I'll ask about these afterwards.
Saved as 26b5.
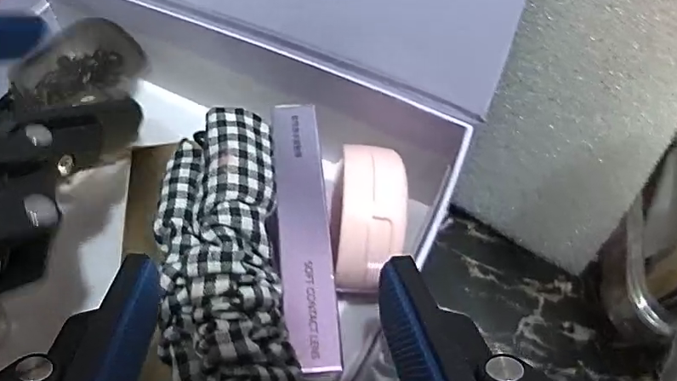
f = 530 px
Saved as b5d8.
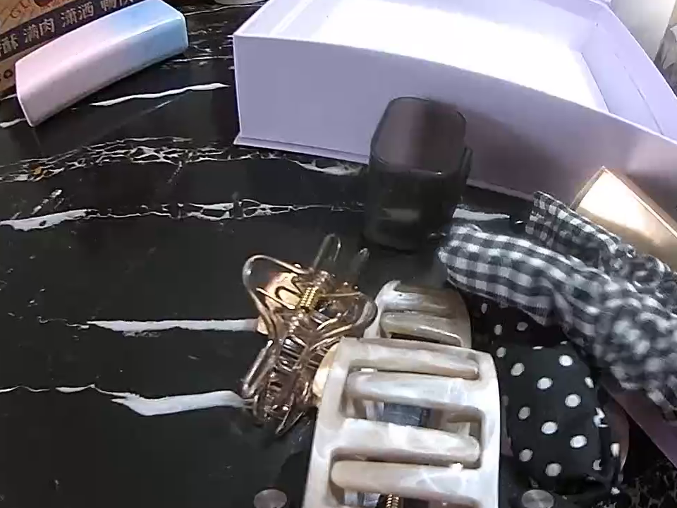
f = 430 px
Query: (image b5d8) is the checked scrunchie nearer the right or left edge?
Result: Right
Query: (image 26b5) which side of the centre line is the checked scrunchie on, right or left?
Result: Left
